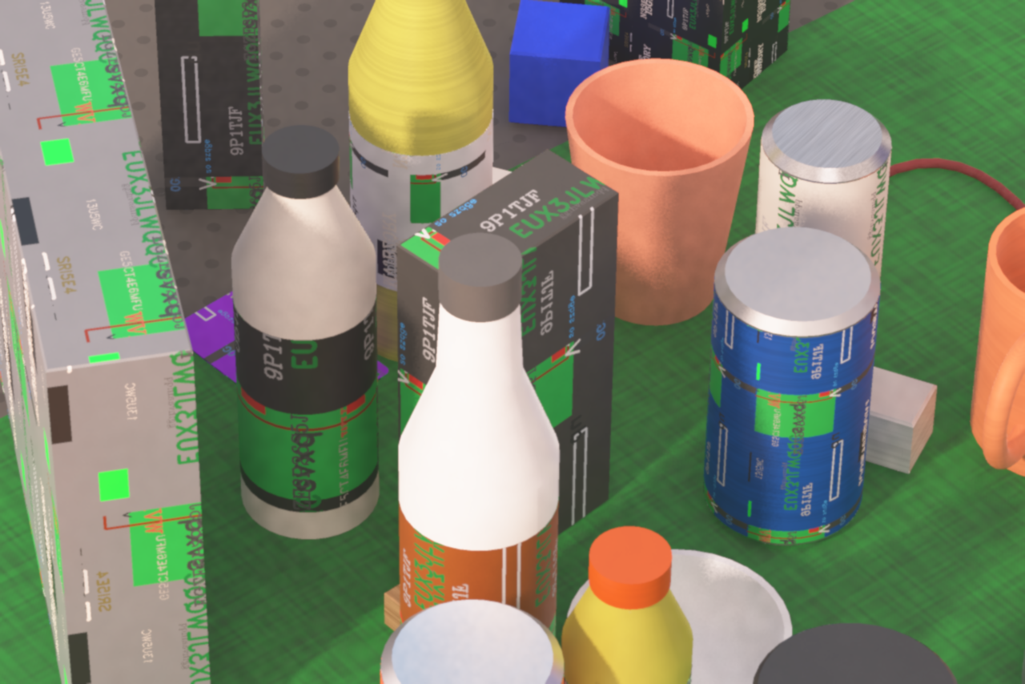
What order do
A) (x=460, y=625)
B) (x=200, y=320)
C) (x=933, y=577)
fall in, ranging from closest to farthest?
(x=460, y=625), (x=933, y=577), (x=200, y=320)

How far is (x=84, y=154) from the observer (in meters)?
1.618

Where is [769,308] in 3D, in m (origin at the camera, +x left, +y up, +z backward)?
(-0.101, 0.013, -1.683)

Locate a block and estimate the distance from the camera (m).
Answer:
(554,58), 1.937 m

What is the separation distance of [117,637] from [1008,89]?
1.891 feet

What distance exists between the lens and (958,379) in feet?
6.025

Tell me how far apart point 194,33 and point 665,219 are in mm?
223

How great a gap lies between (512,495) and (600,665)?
7.1 centimetres

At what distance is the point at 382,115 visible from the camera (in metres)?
1.755

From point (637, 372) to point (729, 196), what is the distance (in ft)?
0.281

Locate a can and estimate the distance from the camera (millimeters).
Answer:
(789, 384), 1695 millimeters

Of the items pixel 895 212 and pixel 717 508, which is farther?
pixel 895 212

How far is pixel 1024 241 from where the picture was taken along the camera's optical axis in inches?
70.32

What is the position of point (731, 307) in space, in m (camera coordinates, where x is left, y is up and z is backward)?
(-0.086, 0.013, -1.688)

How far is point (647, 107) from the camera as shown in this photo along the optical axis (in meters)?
1.860

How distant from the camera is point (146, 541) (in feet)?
5.219

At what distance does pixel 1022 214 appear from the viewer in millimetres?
1774

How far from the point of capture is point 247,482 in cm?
175.7

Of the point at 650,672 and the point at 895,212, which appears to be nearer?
the point at 650,672
